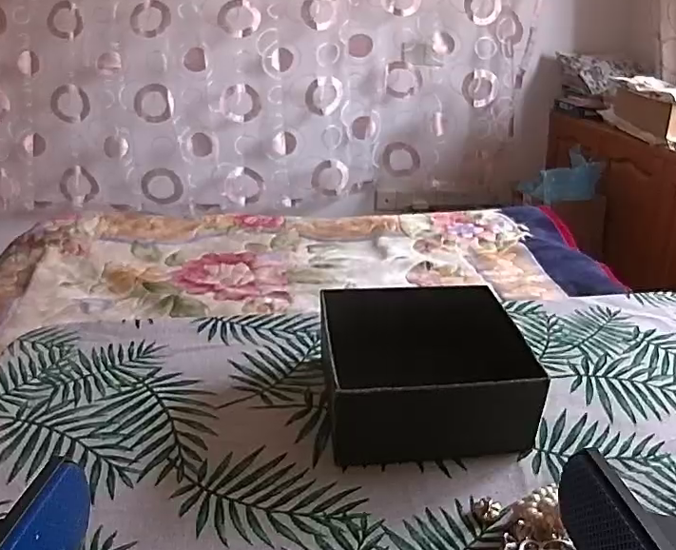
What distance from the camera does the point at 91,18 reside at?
73.48 inches

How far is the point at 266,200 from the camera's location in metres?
2.269

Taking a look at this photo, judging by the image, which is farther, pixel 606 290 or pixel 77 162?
pixel 77 162

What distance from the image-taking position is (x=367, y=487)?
321 millimetres

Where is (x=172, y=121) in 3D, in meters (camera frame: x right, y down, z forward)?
(-0.616, -0.578, 2.077)

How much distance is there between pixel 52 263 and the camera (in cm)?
120.5

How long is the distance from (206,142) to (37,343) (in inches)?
70.26

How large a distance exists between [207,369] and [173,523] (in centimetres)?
15.4

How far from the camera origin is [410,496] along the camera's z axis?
31.4 centimetres

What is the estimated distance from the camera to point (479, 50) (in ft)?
7.012

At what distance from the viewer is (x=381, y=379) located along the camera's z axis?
42.0cm

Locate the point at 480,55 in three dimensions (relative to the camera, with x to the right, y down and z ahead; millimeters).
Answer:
(562, -864, 2145)

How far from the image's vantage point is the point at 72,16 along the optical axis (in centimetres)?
184.7

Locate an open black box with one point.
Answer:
(427,374)

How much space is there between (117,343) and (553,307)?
0.394 meters

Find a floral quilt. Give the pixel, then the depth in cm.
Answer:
[250, 265], 133.5 cm

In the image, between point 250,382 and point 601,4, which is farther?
point 601,4

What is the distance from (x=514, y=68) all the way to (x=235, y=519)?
2257 millimetres

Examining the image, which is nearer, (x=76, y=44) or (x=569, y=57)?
(x=76, y=44)
